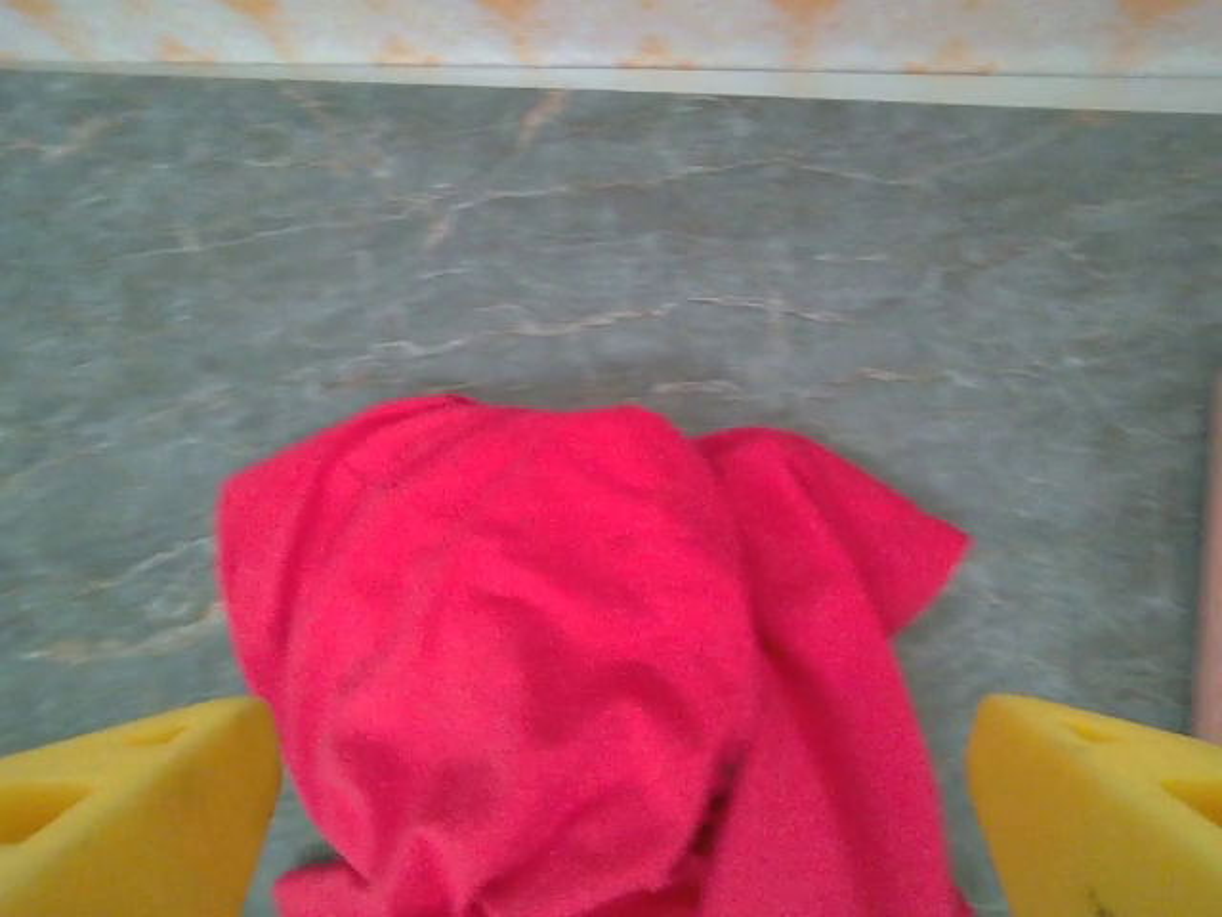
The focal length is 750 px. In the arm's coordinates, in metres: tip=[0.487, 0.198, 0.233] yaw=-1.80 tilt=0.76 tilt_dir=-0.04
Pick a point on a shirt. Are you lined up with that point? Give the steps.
Shirt: pixel (575, 650)
Going straight down, the gripper lands at: (704, 699)
Gap right in the image ≈ -0.041 m
Gap up in the image ≈ 0.015 m
Image right, in the arm's axes = (cos(yaw), sin(yaw)) = (cos(-1.80), sin(-1.80)) = (-0.227, -0.974)
Image up, in the arm's axes = (-sin(yaw), cos(yaw)) = (0.974, -0.227)
Move = gap right · image right + gap up · image up = -0.041 · (-0.227, -0.974) + 0.015 · (0.974, -0.227) = (0.024, 0.037) m
Goal = tip + move = (0.487, 0.198) + (0.024, 0.037) = (0.511, 0.235) m
Distance to move = √(0.024² + 0.037²) = 0.044 m
Lined up (within 0.02 m)? 0.044 ≥ 0.02, so no
